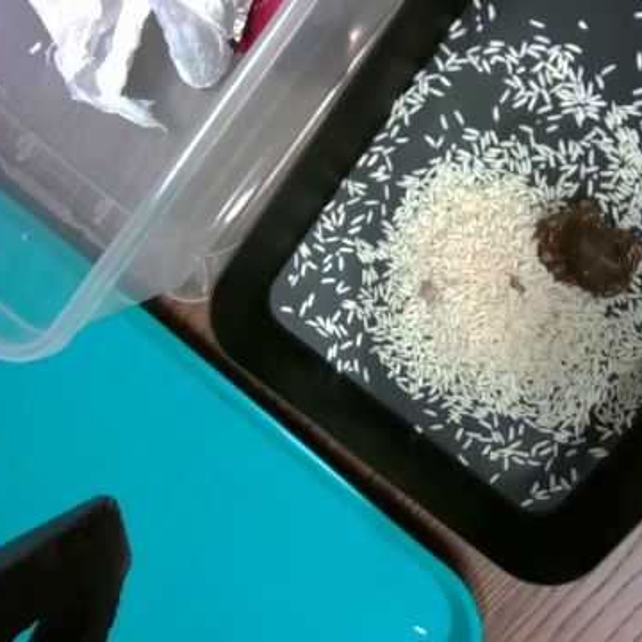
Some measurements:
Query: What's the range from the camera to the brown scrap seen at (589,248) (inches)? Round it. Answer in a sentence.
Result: In camera coordinates, the brown scrap seen at (589,248) has a depth of 10 inches.
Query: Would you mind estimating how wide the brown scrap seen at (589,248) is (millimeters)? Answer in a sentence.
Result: Side to side, the width of the brown scrap seen at (589,248) is about 30 millimeters.
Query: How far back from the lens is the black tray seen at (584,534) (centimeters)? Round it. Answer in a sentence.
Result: Relative to the camera, the black tray seen at (584,534) sits at a depth of 26 centimeters.
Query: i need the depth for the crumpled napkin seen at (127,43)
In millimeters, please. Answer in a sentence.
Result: The crumpled napkin seen at (127,43) appears at a camera distance of 227 millimeters.
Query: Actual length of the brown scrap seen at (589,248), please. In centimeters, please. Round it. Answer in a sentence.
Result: Lengthwise, the brown scrap seen at (589,248) comes in at around 4 centimeters.
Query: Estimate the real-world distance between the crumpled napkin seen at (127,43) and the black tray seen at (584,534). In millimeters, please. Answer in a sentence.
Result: The distance separating the crumpled napkin seen at (127,43) and the black tray seen at (584,534) is roughly 280 millimeters.
